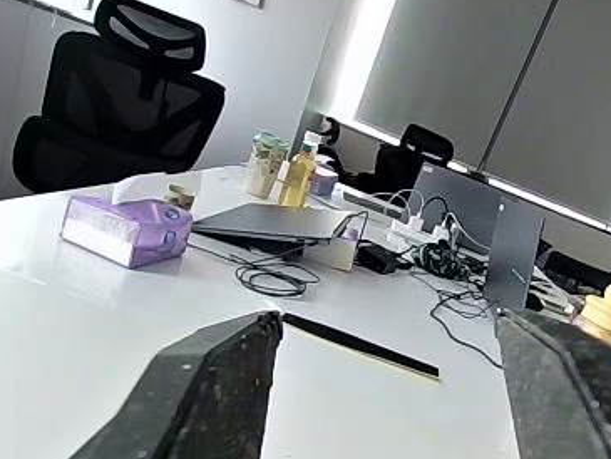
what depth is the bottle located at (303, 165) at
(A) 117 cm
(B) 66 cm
A
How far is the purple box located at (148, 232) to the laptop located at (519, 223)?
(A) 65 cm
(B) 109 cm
A
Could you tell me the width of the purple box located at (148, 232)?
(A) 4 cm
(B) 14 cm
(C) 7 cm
C
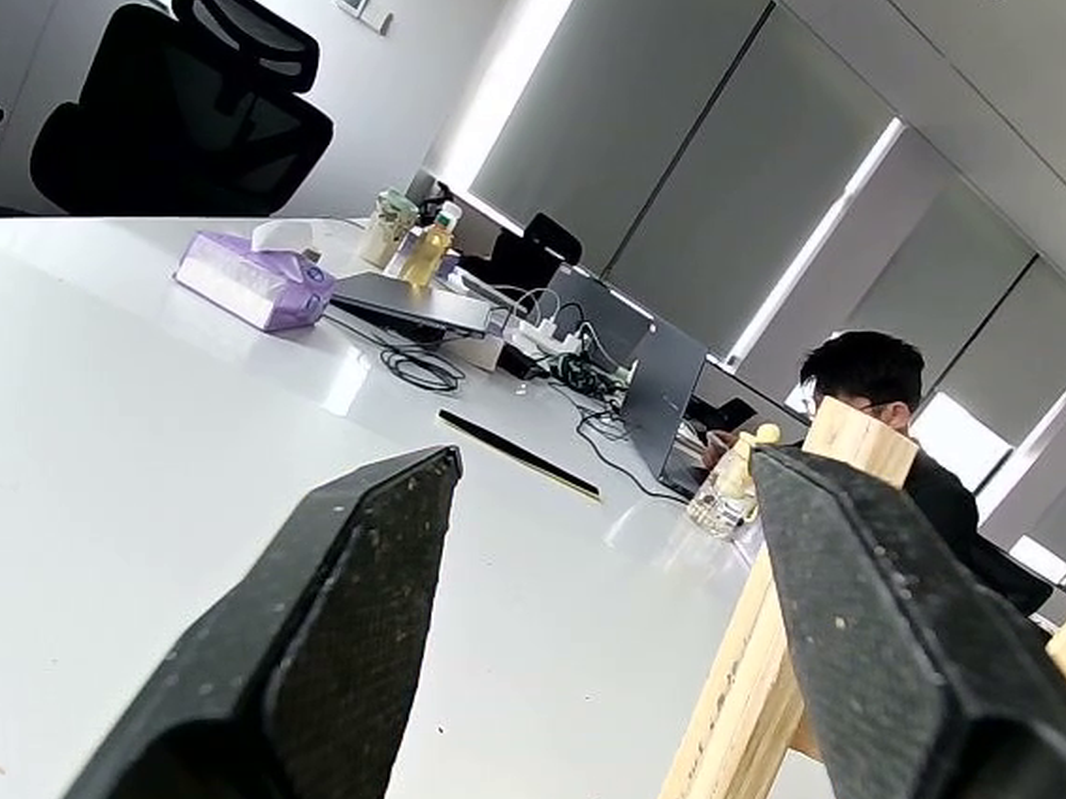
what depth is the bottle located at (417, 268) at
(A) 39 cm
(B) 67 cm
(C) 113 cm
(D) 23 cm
C
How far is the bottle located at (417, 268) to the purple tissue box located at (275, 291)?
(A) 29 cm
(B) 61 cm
B
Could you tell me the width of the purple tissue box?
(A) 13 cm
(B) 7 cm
B
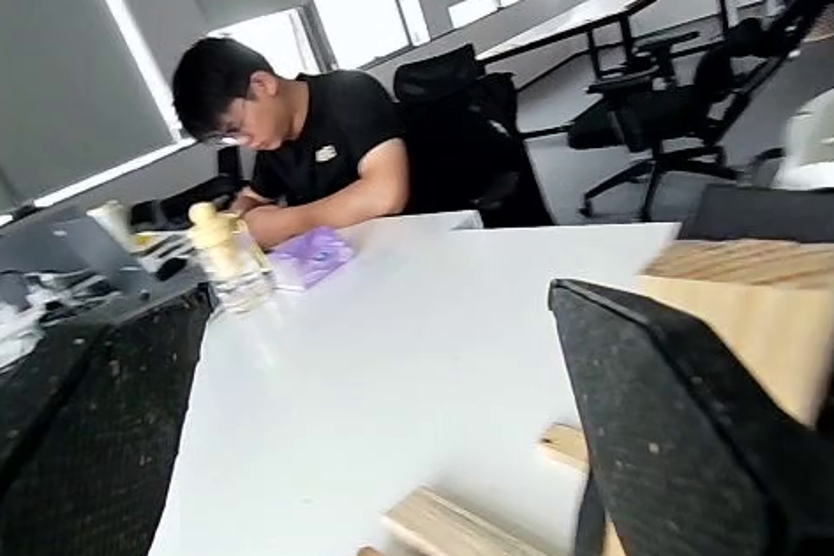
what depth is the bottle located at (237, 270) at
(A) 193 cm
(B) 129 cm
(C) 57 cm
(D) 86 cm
D
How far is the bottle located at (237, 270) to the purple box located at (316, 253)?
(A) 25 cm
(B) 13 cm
B
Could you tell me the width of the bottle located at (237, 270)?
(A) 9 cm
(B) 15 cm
A
